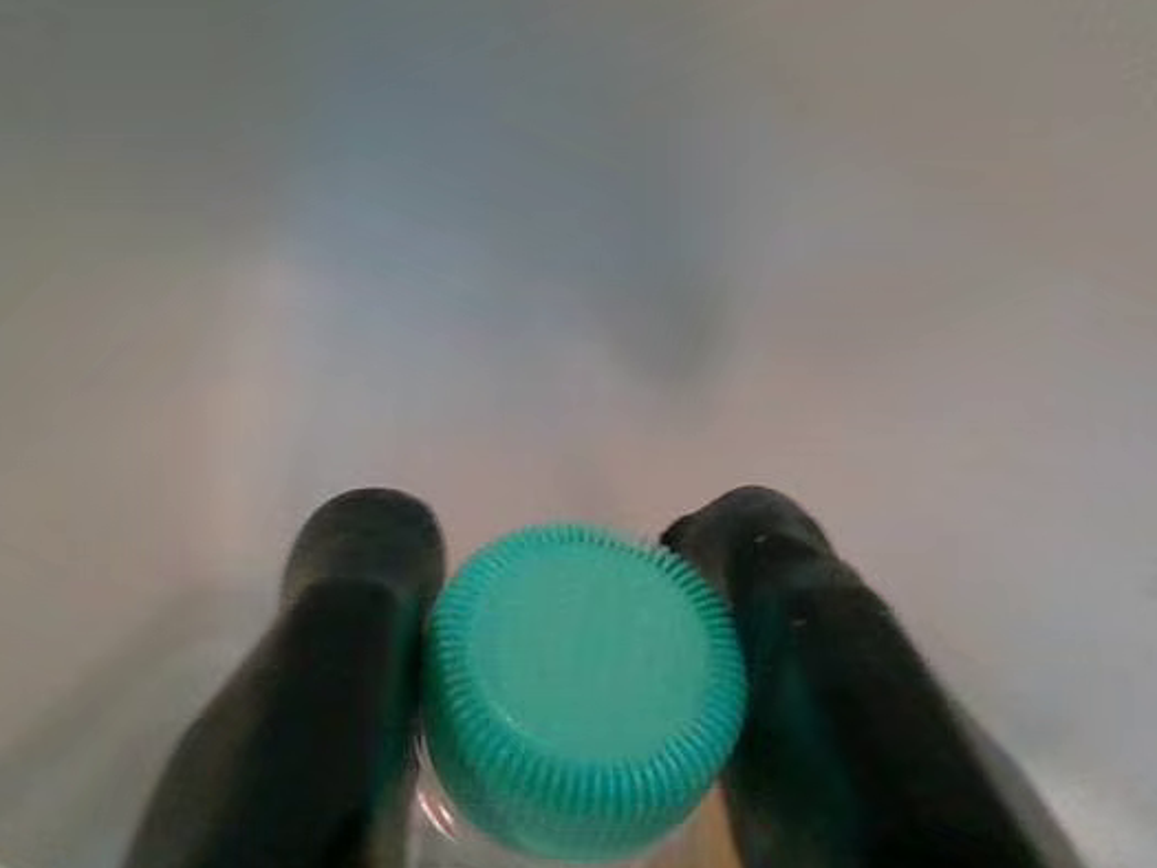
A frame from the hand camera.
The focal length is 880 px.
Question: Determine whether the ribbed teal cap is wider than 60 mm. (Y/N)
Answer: N

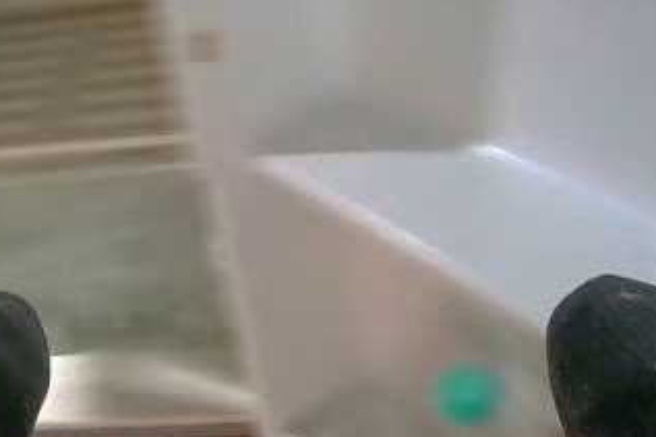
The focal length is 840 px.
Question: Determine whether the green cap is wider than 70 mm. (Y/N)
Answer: N

